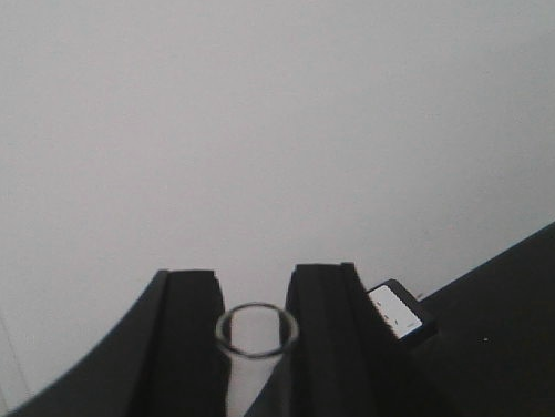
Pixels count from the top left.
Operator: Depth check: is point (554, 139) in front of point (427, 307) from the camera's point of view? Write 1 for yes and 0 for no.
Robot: 0
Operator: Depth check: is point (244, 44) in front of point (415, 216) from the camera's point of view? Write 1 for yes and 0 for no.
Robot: 1
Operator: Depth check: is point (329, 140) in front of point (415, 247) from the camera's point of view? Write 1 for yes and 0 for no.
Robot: 1
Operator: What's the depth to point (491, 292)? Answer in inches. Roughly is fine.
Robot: 38 inches
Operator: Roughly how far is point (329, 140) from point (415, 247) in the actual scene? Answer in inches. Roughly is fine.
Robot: 11 inches
